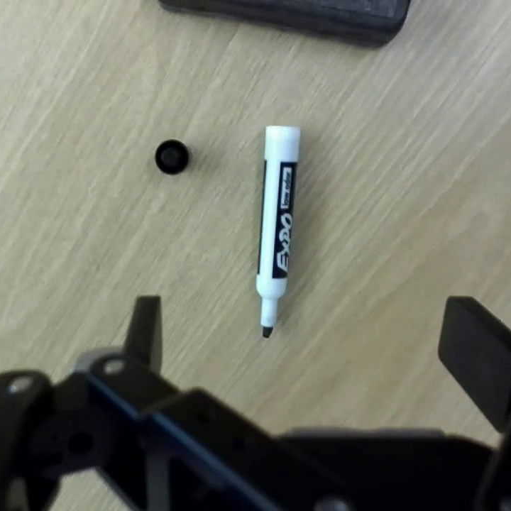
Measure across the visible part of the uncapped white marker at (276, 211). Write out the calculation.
True span ≈ 12.2 cm
Edges: (267, 336), (283, 126)
Span in pixels = √((283 - 267)² + (336 - 126)²) = 211 px
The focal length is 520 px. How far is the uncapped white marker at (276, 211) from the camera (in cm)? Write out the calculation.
Depth = focal length × true span / span in pixels = 520 × 12.2 / 211 = 30.1 cm
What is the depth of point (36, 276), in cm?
33.5
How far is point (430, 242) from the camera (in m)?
0.299
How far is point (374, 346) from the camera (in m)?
0.313
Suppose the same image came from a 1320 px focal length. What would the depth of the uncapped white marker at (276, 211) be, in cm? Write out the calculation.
Depth = focal length × true span / span in pixels = 1320 × 12.2 / 211 = 76.3 cm
